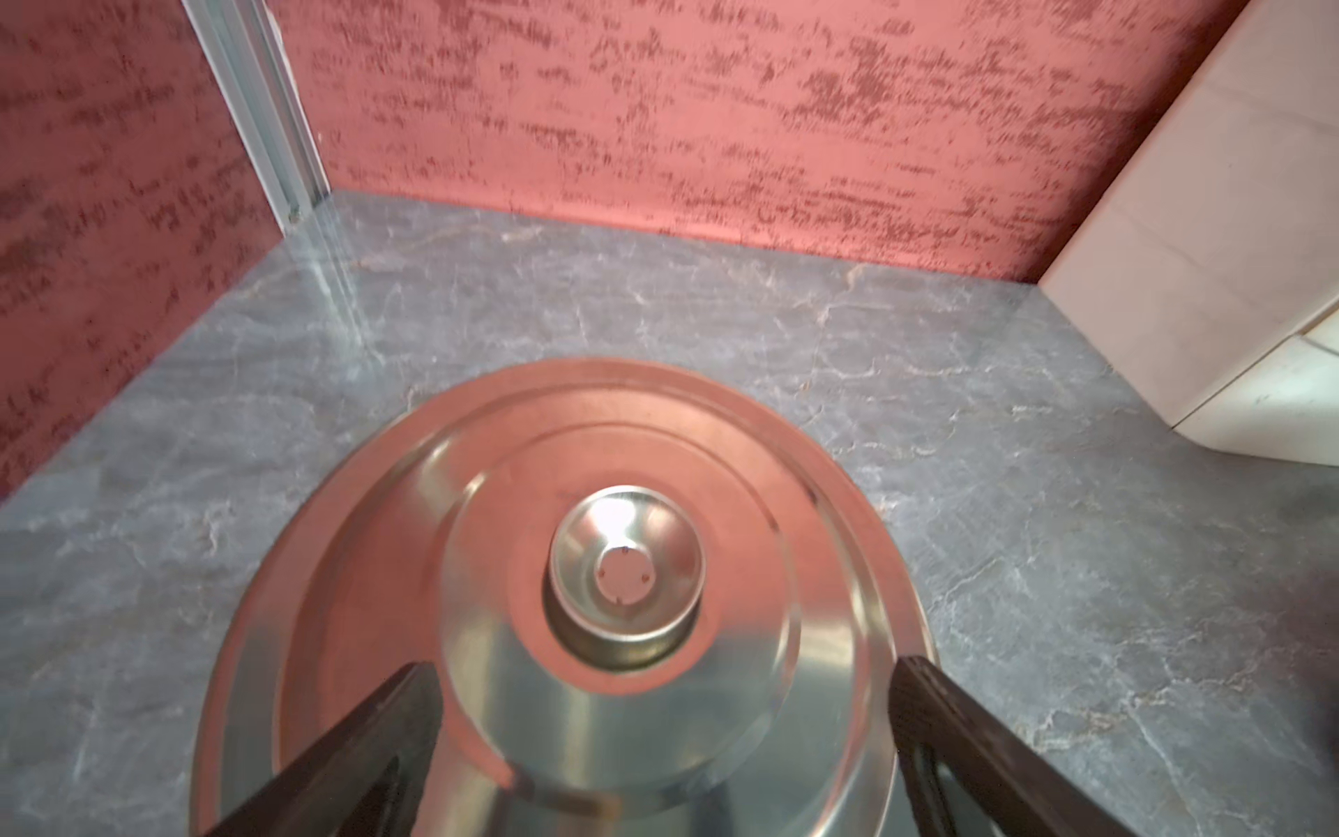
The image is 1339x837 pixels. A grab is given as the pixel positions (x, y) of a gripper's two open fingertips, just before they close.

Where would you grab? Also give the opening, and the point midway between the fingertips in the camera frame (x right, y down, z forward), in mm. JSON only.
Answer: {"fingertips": [[520, 561], [727, 585]], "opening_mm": 82, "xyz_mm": [-16, 58, 184]}

